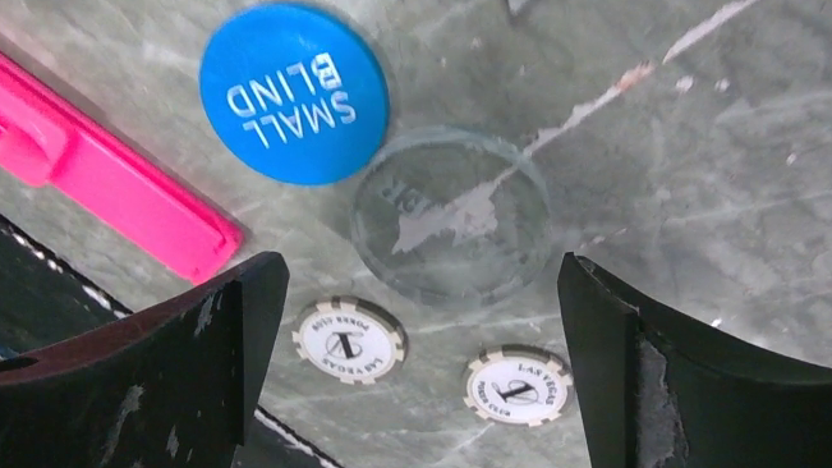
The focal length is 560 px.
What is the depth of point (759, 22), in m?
0.126
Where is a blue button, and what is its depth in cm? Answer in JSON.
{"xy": [292, 77], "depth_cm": 14.0}
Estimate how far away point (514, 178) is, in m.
0.151
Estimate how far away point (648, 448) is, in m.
0.087
